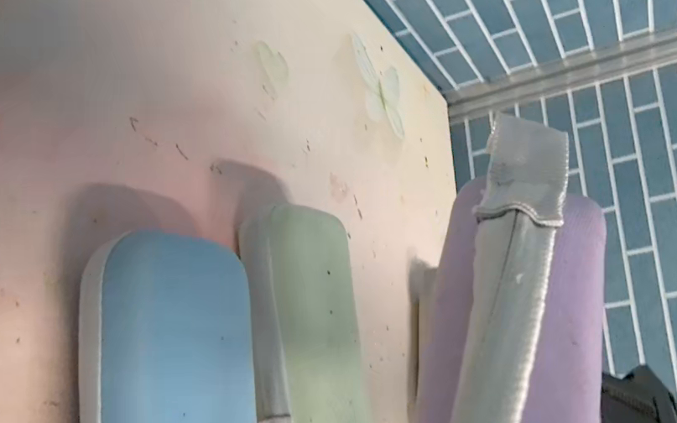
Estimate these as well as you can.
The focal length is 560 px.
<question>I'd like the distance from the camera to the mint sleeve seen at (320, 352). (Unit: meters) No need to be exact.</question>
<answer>about 0.35 m</answer>
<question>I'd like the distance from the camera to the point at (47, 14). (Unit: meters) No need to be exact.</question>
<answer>about 0.31 m</answer>
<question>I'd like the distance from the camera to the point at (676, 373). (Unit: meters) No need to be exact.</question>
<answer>about 0.62 m</answer>
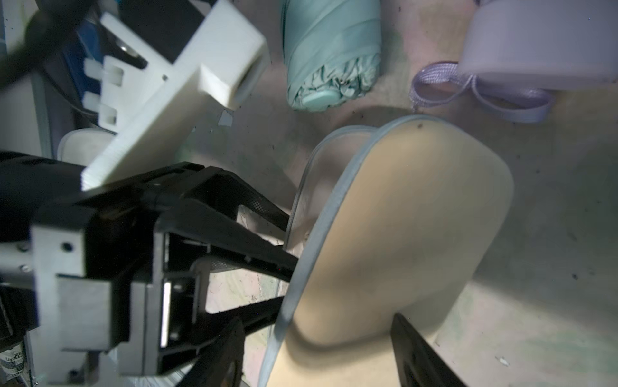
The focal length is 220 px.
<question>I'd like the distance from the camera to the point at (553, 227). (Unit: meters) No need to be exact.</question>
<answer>about 0.10 m</answer>
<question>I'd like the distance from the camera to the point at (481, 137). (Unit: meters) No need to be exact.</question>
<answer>about 0.11 m</answer>
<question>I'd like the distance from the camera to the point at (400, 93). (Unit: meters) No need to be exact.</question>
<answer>about 0.12 m</answer>
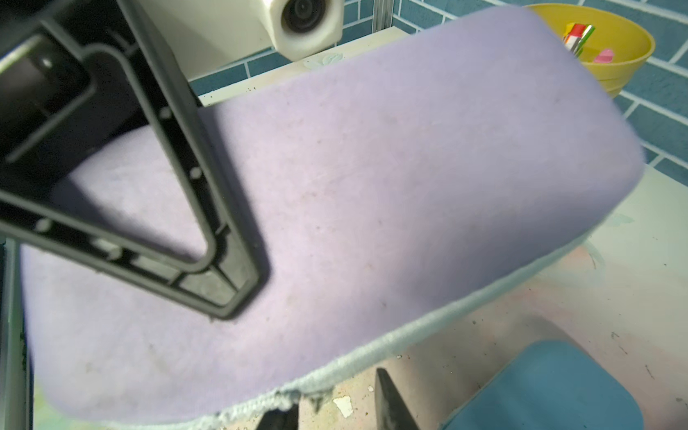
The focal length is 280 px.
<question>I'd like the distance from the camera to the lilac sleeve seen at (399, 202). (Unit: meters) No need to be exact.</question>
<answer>about 0.08 m</answer>
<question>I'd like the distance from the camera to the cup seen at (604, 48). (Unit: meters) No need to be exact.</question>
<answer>about 0.29 m</answer>
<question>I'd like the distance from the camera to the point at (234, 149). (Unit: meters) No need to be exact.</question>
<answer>about 0.08 m</answer>
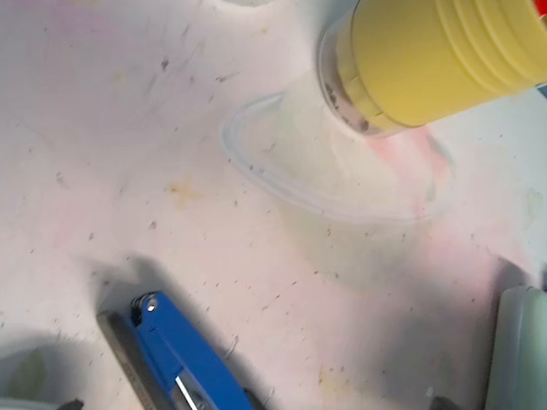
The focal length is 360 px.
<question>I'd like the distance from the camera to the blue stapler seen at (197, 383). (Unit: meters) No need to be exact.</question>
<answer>about 0.21 m</answer>
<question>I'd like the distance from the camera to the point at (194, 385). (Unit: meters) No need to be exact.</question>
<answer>about 0.21 m</answer>
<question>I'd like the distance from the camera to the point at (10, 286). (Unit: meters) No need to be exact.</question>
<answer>about 0.19 m</answer>
